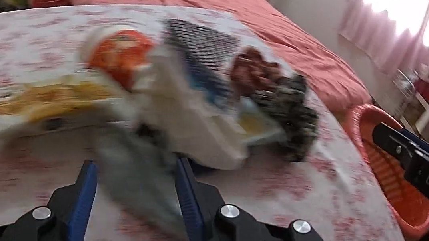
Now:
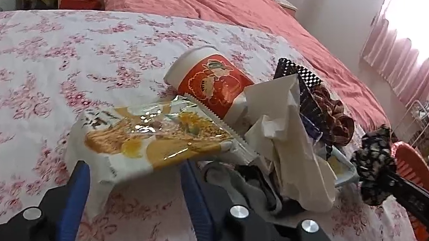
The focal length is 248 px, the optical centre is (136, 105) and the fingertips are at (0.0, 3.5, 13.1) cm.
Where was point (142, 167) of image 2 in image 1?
[20, 123]
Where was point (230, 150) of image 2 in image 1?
[110, 106]
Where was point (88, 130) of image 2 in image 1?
out of view
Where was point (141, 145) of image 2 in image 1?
[30, 107]
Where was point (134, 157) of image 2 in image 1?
[19, 115]
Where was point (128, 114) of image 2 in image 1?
[33, 86]
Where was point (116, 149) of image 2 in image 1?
[11, 112]
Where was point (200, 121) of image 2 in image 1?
[96, 87]
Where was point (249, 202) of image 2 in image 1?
[135, 158]
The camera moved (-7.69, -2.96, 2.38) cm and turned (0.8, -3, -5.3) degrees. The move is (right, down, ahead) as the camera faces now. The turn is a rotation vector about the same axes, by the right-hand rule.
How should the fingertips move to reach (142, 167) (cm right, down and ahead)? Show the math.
In image 1: (20, 123)
Lens distortion: too large to triangulate
Depth ≈ 14.1 cm
Right of the camera = (x - centre x) · depth / focal length = (142 - 136) · 14.1 / 248 = 0.3 cm
Down from the camera = (y - centre y) · depth / focal length = (167 - 105) · 14.1 / 248 = 3.5 cm
From the fingertips = (right, down, depth) - fingertips = (0.3, 3.5, 14.1) - (0.0, 3.5, 13.1) = (0.3, 0.0, 1.0) cm
Is that point where the fingertips would close? maybe
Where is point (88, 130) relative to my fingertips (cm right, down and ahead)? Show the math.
In image 1: out of view, so can't triangulate
Depth ≈ 16.9 cm
Right of the camera = (x - centre x) · depth / focal length = (88 - 136) · 16.9 / 248 = -3.3 cm
Down from the camera = (y - centre y) · depth / focal length = (130 - 105) · 16.9 / 248 = 1.7 cm
From the fingertips = (right, down, depth) - fingertips = (-3.3, 1.7, 16.9) - (0.0, 3.5, 13.1) = (-3.3, -1.8, 3.8) cm
Is that point where the fingertips would close? no
